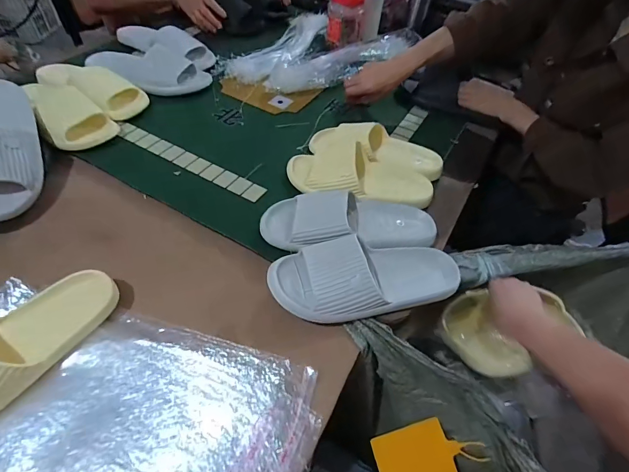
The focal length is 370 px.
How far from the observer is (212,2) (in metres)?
0.940

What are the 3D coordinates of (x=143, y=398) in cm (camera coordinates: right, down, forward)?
(-19.2, 18.3, 41.1)

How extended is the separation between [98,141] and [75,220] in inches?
6.68

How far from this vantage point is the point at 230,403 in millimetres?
412

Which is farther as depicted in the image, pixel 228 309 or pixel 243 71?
pixel 243 71

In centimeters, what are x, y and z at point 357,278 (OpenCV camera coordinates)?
(5.5, 5.5, 47.0)

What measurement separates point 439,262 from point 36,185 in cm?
62.9

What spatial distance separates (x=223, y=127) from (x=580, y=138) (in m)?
0.702

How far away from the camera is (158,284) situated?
518 millimetres

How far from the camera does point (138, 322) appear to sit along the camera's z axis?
47.5 centimetres

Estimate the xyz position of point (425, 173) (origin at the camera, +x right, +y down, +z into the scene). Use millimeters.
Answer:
(202, -114, 664)

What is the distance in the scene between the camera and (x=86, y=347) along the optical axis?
444 millimetres

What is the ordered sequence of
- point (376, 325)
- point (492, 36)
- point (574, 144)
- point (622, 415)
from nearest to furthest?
point (622, 415)
point (376, 325)
point (574, 144)
point (492, 36)

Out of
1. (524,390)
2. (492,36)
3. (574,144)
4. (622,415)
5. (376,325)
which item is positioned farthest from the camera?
(492,36)

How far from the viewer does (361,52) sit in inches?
36.04

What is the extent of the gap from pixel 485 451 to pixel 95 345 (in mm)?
531

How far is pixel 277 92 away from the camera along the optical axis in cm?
83.1

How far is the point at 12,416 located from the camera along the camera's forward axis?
39.8 cm

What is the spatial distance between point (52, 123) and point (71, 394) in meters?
0.509

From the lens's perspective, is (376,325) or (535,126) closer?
(376,325)

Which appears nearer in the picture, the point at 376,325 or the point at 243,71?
the point at 376,325

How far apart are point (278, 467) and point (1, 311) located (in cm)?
38.5

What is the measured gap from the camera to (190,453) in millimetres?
383
